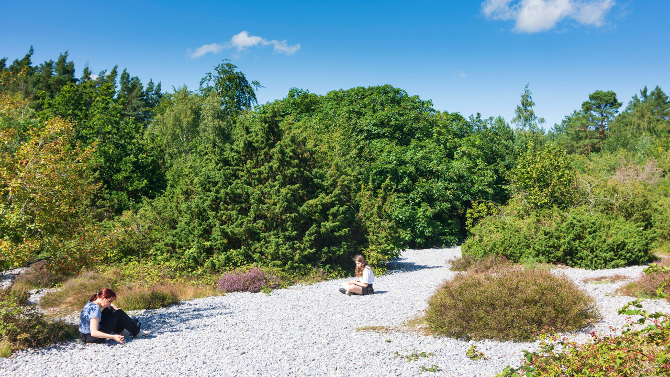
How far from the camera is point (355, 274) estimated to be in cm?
1273

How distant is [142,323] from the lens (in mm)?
7684

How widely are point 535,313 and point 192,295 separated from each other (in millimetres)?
7762

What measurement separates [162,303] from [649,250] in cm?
1416

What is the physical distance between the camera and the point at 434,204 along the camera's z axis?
20.6 m

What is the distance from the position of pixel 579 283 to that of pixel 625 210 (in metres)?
8.12

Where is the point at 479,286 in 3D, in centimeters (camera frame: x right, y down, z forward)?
(248, 167, 679)

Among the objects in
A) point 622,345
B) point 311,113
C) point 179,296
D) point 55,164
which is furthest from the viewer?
point 311,113

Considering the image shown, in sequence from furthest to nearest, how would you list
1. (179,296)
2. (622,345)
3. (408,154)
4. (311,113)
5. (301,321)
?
(311,113) → (408,154) → (179,296) → (301,321) → (622,345)

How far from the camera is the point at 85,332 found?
6.43 metres

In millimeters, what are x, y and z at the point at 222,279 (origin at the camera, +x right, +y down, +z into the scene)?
(-3032, 2441, 10664)

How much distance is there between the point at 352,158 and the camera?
17.6m

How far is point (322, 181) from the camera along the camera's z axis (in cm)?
1290

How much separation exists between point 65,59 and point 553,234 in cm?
5339

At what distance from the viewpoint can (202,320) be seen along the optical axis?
792cm

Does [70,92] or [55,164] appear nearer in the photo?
[55,164]

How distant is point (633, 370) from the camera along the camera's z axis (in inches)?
145

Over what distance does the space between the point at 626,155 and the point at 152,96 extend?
58.0 m

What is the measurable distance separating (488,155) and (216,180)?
1786 centimetres

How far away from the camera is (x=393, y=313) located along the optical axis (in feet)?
27.0

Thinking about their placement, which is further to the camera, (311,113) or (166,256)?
(311,113)

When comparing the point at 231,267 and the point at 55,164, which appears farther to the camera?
the point at 231,267

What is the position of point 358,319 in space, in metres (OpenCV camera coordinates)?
(0.47, 2.62, 7.95)
